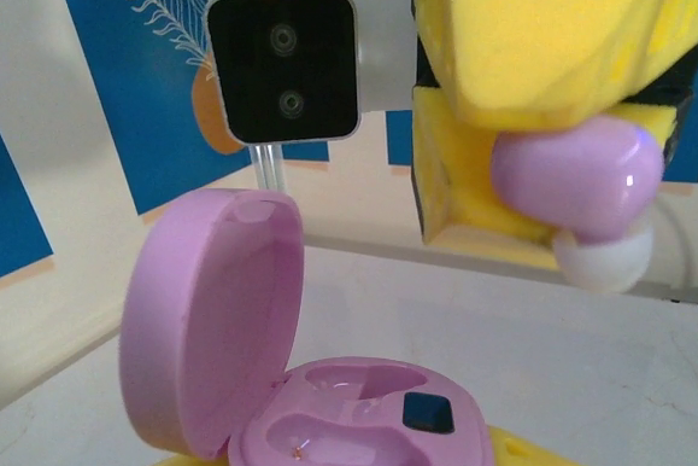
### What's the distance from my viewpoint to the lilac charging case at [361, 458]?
0.071 meters.

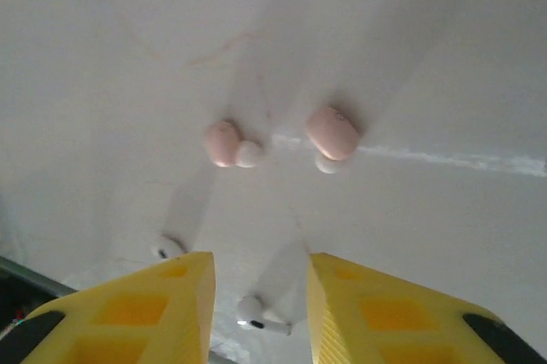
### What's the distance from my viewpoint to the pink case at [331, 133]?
0.149 meters.

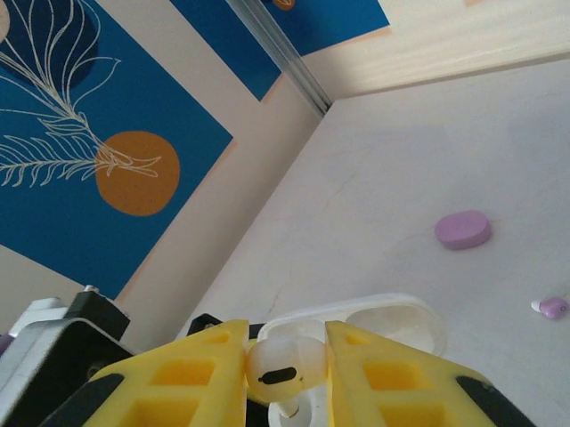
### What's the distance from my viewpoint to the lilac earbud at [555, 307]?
0.319 meters.

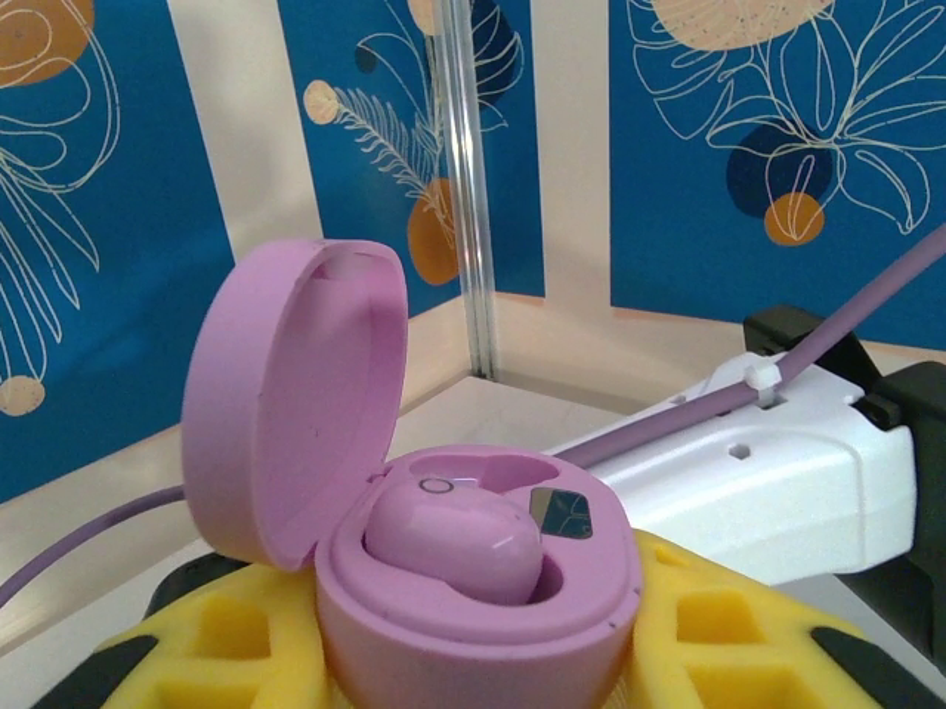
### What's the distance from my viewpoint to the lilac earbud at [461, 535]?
0.063 meters.

